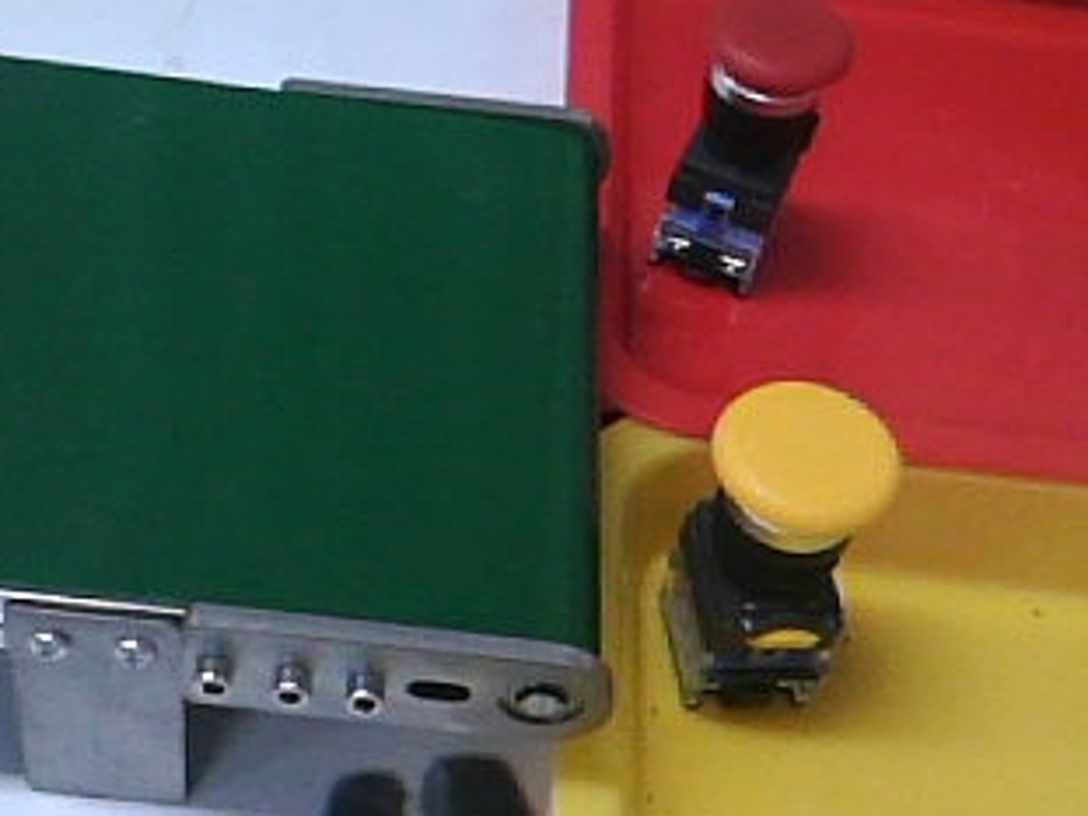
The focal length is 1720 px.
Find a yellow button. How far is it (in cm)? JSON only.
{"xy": [799, 453], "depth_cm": 34.5}
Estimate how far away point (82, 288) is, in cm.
36.6
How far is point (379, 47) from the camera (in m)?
0.539
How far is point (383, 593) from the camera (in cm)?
32.4
